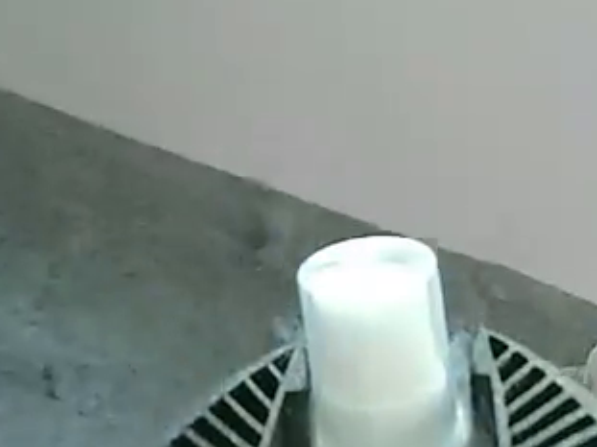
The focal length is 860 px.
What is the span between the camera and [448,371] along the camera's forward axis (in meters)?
0.126

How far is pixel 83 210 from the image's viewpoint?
1.488 feet

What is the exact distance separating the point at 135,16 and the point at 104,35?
0.022 m

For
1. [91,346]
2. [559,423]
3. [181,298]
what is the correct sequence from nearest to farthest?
[559,423] → [91,346] → [181,298]

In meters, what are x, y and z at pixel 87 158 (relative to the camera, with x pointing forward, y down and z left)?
(0.488, -0.036, 0.115)

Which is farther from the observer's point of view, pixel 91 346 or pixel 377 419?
pixel 91 346

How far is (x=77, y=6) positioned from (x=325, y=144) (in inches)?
6.05

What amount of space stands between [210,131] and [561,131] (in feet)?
0.663

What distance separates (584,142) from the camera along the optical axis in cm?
48.2

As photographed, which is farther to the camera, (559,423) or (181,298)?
(181,298)

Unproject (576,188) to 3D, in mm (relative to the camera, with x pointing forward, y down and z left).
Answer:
(499, -20, -163)

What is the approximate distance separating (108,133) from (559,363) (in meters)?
0.289

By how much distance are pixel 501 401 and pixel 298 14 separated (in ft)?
1.254

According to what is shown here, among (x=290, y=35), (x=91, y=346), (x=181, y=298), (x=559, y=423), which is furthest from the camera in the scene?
(x=290, y=35)

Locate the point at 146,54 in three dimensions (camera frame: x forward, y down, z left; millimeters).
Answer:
(494, -94, 84)

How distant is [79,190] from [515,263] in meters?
0.261

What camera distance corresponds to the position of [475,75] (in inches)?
18.51

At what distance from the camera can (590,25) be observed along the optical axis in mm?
444

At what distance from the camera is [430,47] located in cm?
46.5

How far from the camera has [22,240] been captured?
42.2cm

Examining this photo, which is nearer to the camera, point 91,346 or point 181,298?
point 91,346

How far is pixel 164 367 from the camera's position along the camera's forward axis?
386 mm

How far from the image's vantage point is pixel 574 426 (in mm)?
104
